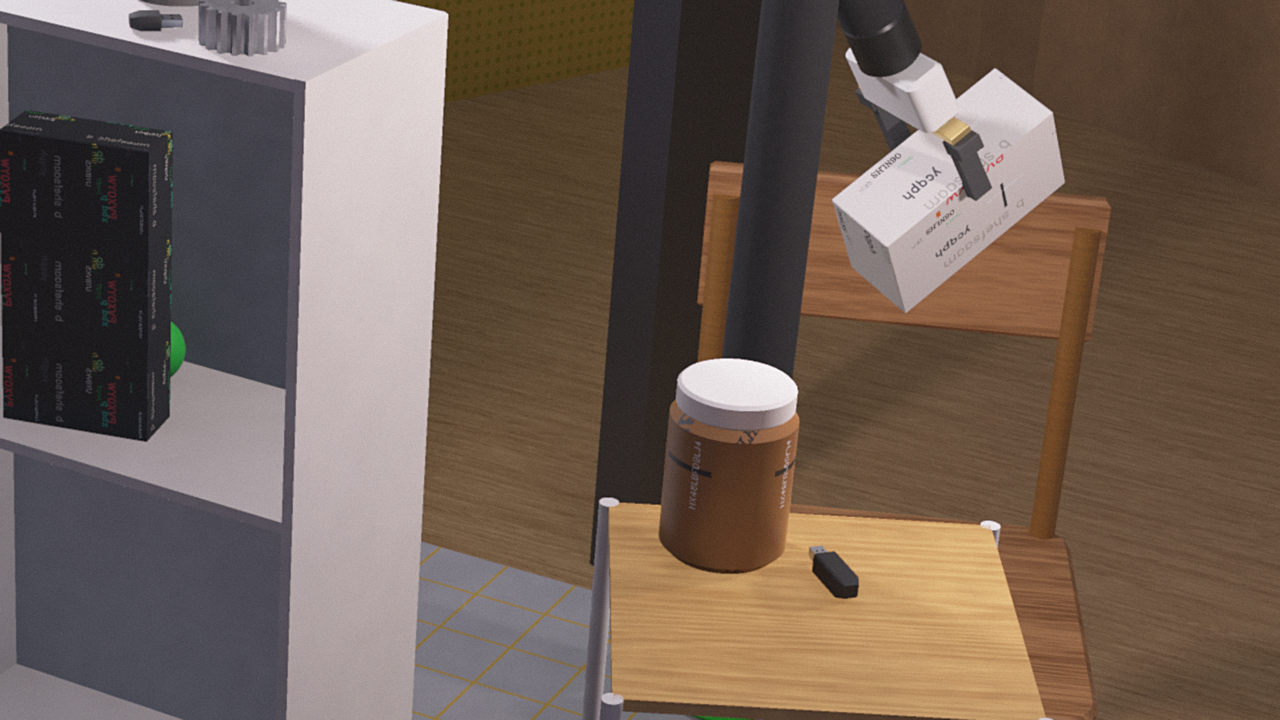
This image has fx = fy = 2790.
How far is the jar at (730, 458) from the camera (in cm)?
153.8
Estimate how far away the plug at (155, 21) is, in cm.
152.7
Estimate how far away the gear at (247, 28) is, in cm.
150.7
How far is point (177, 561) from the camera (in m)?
1.855
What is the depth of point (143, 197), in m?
1.620
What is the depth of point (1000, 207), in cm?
216.4
